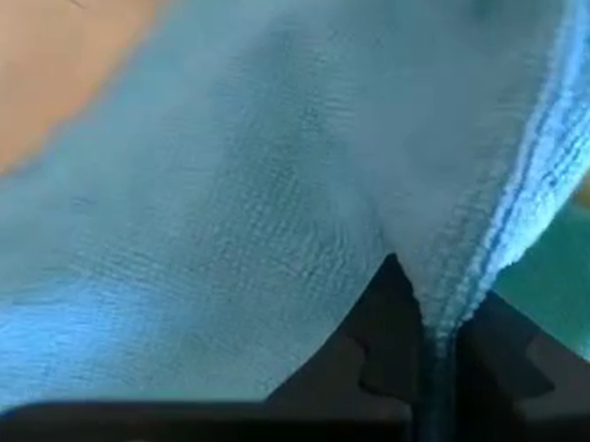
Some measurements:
> Need depth of the darker teal towel at [589, 273] from the camera. Give it in m.
0.224 m
> Need depth of the light-blue towel at [478, 278] from the camera. Give it in m.
0.078 m
> Need depth of pixel [564, 72] from the camera. Give it in m.
0.080 m
